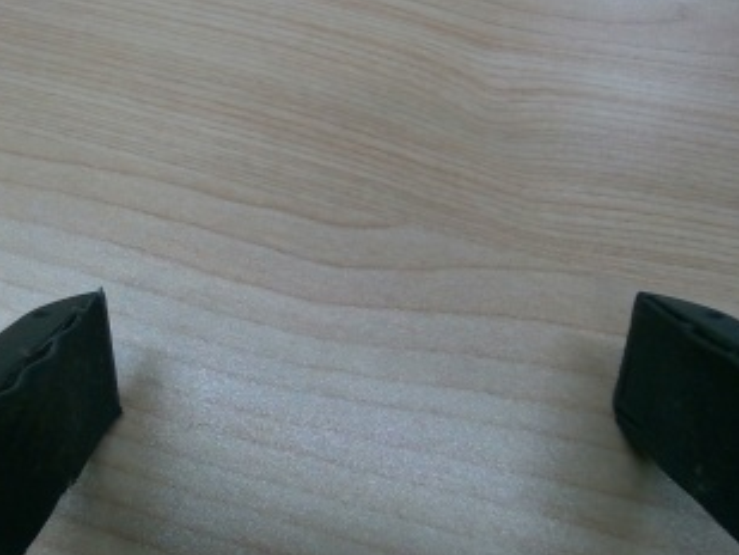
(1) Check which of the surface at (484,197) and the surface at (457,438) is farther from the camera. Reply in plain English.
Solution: It would be the surface at (484,197).
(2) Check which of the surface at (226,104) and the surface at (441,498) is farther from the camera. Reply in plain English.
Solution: It would be the surface at (226,104).
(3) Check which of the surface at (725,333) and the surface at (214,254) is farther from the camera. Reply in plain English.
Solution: It would be the surface at (214,254).
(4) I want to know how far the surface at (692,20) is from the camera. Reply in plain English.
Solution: About 15.5 cm from the camera.
